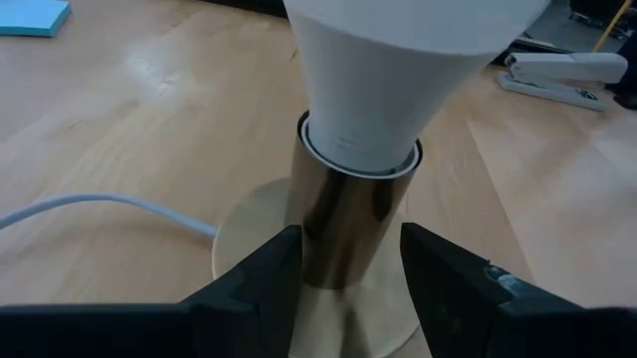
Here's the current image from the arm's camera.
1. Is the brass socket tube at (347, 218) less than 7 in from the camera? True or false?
True
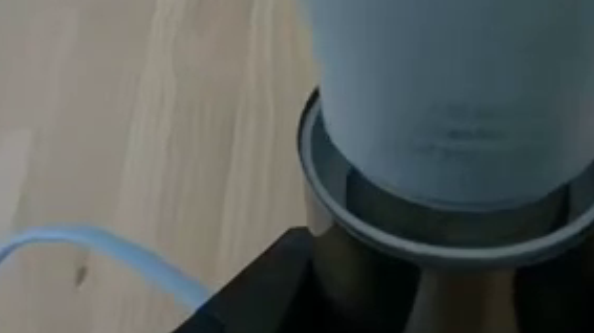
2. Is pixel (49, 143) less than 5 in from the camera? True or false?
False
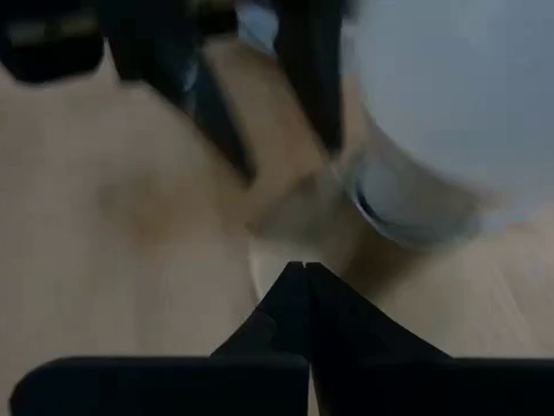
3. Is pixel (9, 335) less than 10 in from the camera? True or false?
True
